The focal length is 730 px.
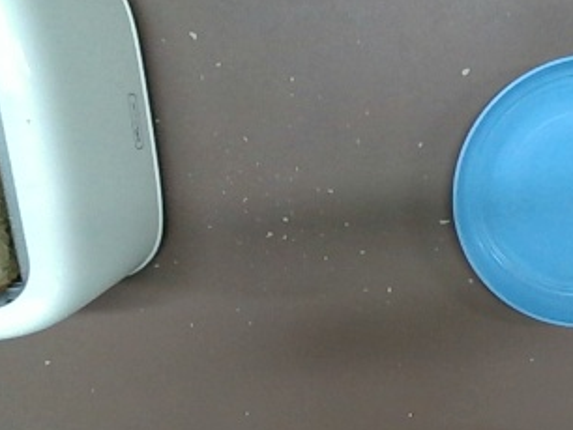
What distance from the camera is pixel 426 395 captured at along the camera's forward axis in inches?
22.44

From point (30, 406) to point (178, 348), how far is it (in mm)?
138

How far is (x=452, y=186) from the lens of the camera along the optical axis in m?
0.531

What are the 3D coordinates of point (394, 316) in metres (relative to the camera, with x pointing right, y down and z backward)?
(0.084, 0.080, -0.560)

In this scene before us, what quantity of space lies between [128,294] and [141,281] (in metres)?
0.016

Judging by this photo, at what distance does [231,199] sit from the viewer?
0.560m

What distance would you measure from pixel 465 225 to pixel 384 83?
0.388 feet

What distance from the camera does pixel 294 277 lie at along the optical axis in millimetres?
566

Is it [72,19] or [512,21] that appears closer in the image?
[72,19]

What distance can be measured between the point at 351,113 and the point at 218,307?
7.28 inches

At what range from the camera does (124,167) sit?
0.490 m

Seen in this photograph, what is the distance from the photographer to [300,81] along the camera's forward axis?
1.750ft

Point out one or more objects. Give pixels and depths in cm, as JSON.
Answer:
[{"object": "white toaster", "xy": [77, 101], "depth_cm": 43.3}]

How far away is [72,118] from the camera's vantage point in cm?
42.7

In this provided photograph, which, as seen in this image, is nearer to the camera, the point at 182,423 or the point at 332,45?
the point at 332,45

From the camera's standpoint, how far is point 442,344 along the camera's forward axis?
1.833 ft

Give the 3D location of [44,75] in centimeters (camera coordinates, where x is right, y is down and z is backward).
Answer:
(-12.7, -7.3, -40.8)

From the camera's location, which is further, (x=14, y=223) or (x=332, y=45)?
(x=332, y=45)
